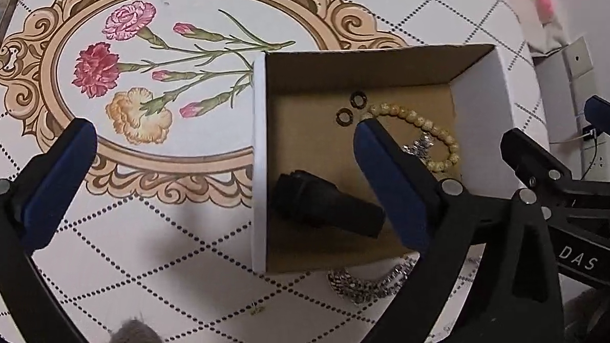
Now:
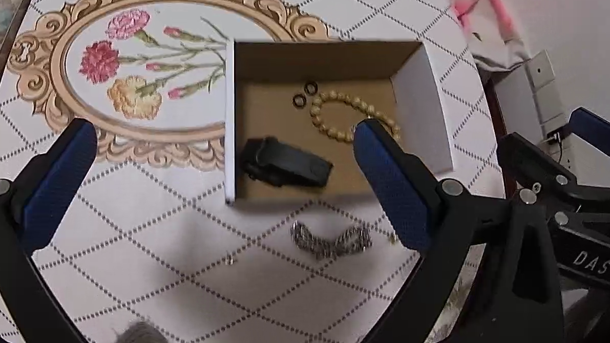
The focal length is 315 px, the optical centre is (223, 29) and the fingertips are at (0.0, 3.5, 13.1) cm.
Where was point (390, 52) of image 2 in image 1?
[456, 56]
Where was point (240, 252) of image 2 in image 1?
[268, 299]
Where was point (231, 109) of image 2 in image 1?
[262, 133]
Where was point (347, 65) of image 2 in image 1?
[401, 70]
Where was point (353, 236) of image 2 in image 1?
[398, 275]
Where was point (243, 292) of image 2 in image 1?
[268, 339]
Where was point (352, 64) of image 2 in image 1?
[407, 69]
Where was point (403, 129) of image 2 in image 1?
[462, 146]
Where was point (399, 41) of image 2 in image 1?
[469, 45]
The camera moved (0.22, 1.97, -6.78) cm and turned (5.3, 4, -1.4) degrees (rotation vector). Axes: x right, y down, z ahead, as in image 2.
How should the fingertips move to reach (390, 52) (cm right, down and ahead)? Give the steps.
Match in image 1: (456, 56)
Lens distortion: too large to triangulate
Estimated depth: about 25.1 cm
Right of the camera: about 14.8 cm
Down from the camera: about 2.0 cm
Offset = (right, down, depth) - fingertips = (14.8, 2.0, 25.1) - (0.0, 3.5, 13.1) = (14.8, -1.5, 12.0) cm
Between the fingers? no
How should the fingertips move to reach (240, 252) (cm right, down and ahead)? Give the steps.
Match in image 1: (268, 299)
Lens distortion: too large to triangulate
Estimated depth: about 20.6 cm
Right of the camera: about 1.3 cm
Down from the camera: about 17.9 cm
Offset = (right, down, depth) - fingertips = (1.3, 17.9, 20.6) - (0.0, 3.5, 13.1) = (1.3, 14.4, 7.5) cm
Between the fingers? no
